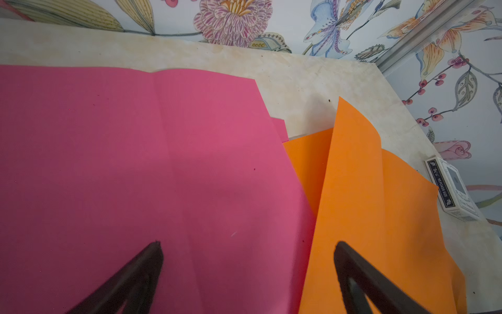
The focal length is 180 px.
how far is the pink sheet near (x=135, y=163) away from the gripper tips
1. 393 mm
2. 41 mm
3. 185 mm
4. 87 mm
4
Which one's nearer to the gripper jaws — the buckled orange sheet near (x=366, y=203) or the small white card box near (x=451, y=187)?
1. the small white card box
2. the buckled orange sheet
2
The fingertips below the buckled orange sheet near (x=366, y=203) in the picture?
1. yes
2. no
1
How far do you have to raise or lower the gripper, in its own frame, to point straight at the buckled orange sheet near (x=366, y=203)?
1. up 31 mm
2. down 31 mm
2
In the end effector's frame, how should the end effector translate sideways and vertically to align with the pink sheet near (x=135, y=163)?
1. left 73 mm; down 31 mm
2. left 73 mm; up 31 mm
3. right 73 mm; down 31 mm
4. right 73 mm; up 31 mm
2
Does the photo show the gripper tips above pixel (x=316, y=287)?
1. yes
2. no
1
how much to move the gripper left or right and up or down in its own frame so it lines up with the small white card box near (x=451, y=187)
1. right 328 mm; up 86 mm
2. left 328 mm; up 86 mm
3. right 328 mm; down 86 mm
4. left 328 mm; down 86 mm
3
